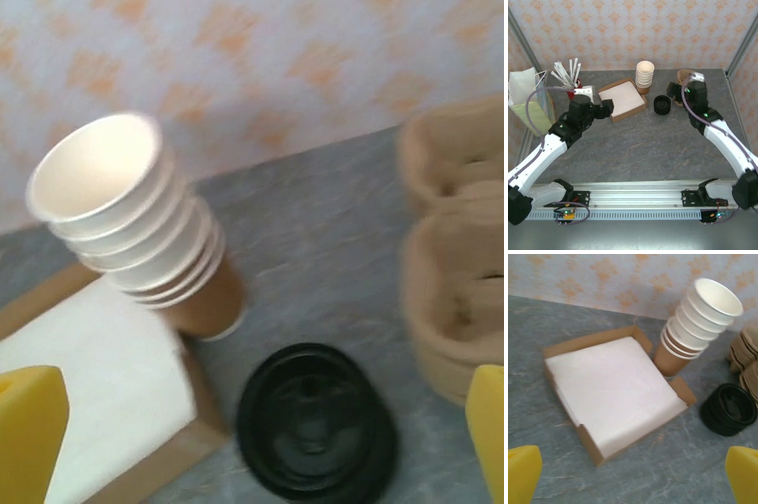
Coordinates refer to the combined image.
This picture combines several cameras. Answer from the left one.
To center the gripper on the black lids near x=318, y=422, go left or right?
Right
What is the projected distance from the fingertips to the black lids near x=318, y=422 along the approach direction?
About 5.7 inches
